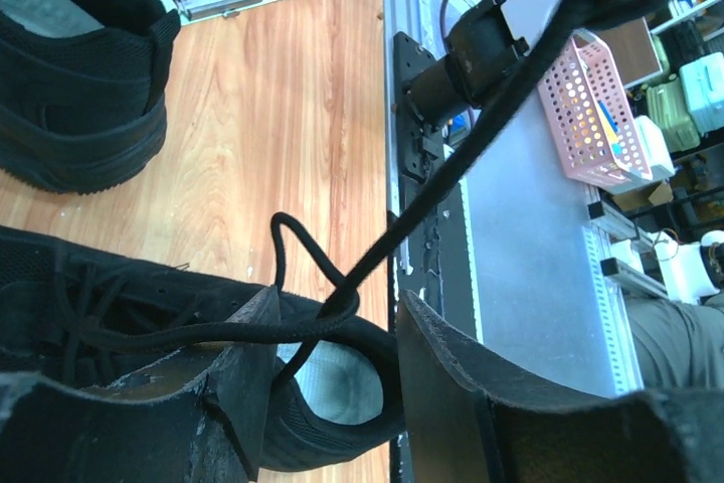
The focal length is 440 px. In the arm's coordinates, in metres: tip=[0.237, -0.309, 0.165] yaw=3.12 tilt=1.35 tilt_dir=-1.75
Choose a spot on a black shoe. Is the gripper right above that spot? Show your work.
Black shoe: at (41, 69)
Going straight down, the gripper lands at: (186, 354)
Gap right in the picture ≈ -0.105 m
Gap up in the picture ≈ 0.094 m
Picture right, in the arm's axes = (cos(yaw), sin(yaw)) = (cos(3.12), sin(3.12)) = (-1.000, 0.022)
Picture up, in the arm's axes = (-sin(yaw), cos(yaw)) = (-0.022, -1.000)
Move = gap right × picture right + gap up × picture up = -0.105 × (-1.000, 0.022) + 0.094 × (-0.022, -1.000) = (0.103, -0.096) m
Goal = tip + move = (0.237, -0.309) + (0.103, -0.096) = (0.340, -0.405) m
Distance to move = √(0.103² + (-0.096)²) = 0.141 m
Lined up (within 0.02 m)? 0.141 ≥ 0.02, so no
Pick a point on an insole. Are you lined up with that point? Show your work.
Insole: at (338, 379)
Going straight down, the gripper lands at: (186, 354)
Gap right in the picture ≈ 0.080 m
Gap up in the picture ≈ -0.012 m
Picture right, in the arm's axes = (cos(yaw), sin(yaw)) = (cos(3.12), sin(3.12)) = (-1.000, 0.022)
Picture up, in the arm's axes = (-sin(yaw), cos(yaw)) = (-0.022, -1.000)
Move = gap right × picture right + gap up × picture up = 0.080 × (-1.000, 0.022) + (-0.012) × (-0.022, -1.000) = (-0.080, 0.014) m
Goal = tip + move = (0.237, -0.309) + (-0.080, 0.014) = (0.157, -0.295) m
Distance to move = √((-0.080)² + 0.014²) = 0.081 m
Lined up (within 0.02 m)? 0.081 ≥ 0.02, so no
